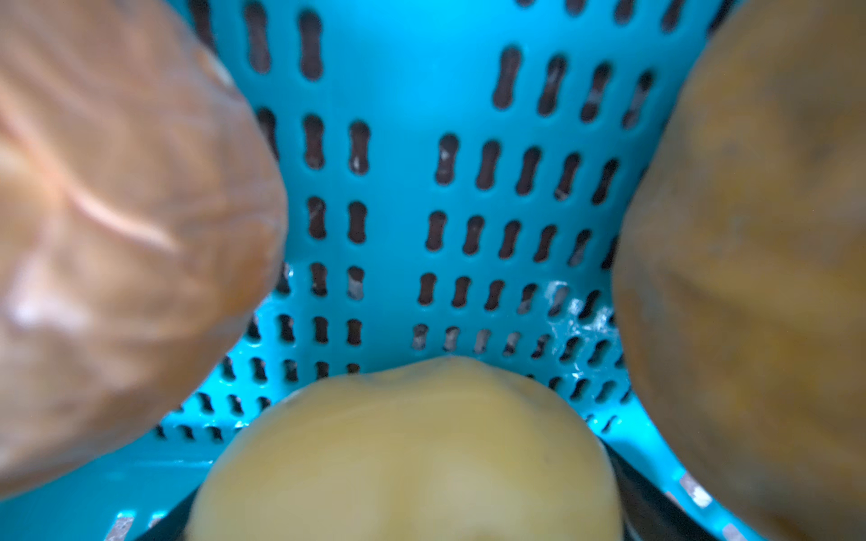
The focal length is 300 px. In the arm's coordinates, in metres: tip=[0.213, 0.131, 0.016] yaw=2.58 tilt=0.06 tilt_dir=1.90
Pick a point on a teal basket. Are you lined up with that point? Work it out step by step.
Teal basket: at (461, 125)
Spot straight below the gripper: (423, 421)
Offset right in the image ≈ 0.006 m
Offset up in the image ≈ 0.086 m
Image right, in the arm's axes = (cos(yaw), sin(yaw)) = (cos(2.58), sin(2.58)) = (-0.846, 0.533)
Image up, in the arm's axes = (-sin(yaw), cos(yaw)) = (-0.533, -0.846)
Move = offset right × image right + offset up × image up = 0.006 × (-0.846, 0.533) + 0.086 × (-0.533, -0.846) = (-0.051, -0.070) m
Target = tip + move = (0.213, 0.131) + (-0.051, -0.070) = (0.162, 0.061) m
Length of the move = √((-0.051)² + (-0.070)²) = 0.087 m
Lined up (within 0.02 m)? 0.087 ≥ 0.02, so no
